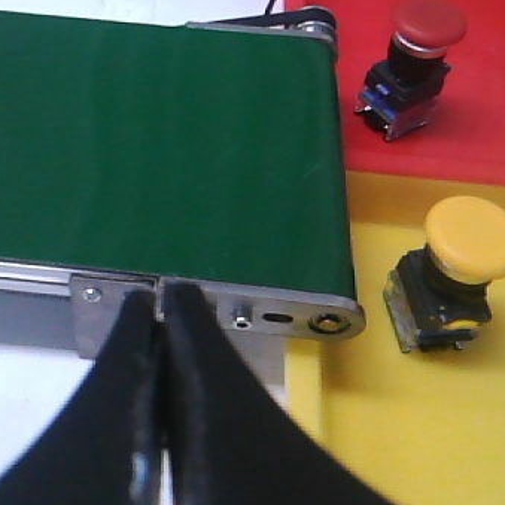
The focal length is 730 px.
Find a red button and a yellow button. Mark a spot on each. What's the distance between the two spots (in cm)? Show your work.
Red button: at (431, 21), depth ≈ 36.8 cm
Yellow button: at (474, 237), depth ≈ 28.7 cm
Offset in the image plane ≈ 9.9 cm
Depth offset = 36.8 - 28.7 = 8.1 cm
Distance = √(offset in the image plane² + depth offset²) = √(9.9² + 8.1²) = 12.8 cm
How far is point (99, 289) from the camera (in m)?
0.28
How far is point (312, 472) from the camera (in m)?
0.07
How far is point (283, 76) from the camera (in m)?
0.35
